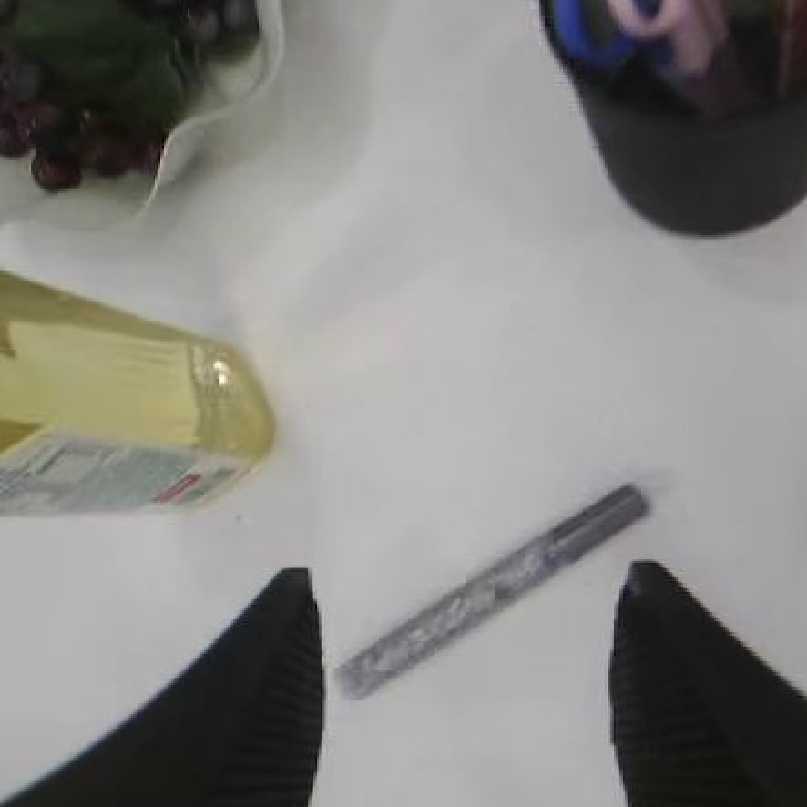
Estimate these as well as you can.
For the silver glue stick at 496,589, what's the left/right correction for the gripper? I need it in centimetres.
Right by 1.4 cm
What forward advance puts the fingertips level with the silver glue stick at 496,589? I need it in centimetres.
Approximately 15.2 cm
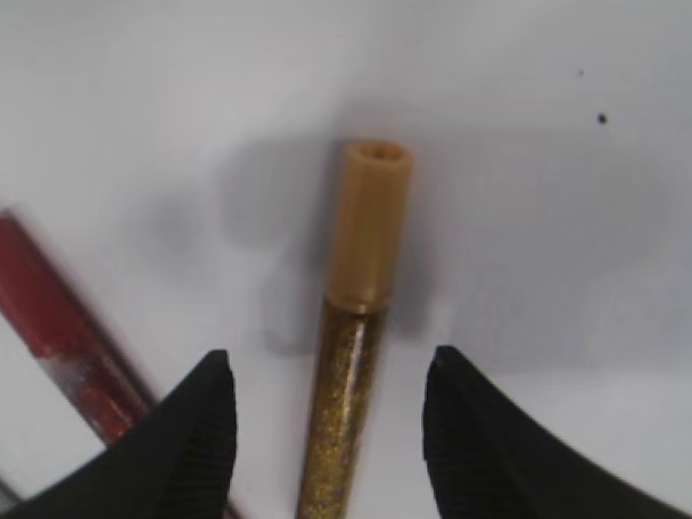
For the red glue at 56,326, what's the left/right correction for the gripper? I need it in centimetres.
Left by 6.3 cm
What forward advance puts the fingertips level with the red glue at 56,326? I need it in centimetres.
Approximately 1.5 cm
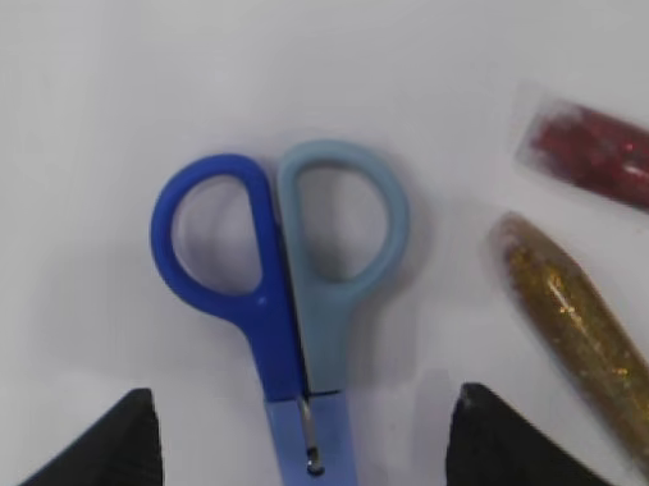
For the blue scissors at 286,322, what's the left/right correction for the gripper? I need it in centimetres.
Left by 0.3 cm
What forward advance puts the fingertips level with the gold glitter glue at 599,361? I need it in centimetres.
Approximately 0.8 cm
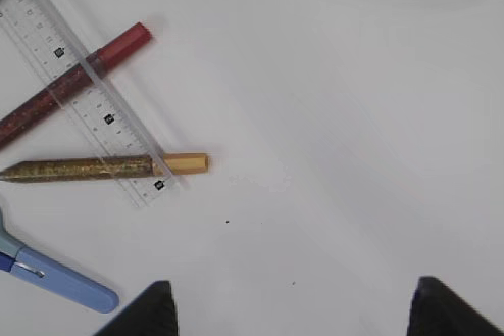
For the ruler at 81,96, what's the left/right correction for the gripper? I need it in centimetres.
Left by 12.7 cm
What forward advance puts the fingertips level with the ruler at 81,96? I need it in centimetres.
Approximately 21.4 cm
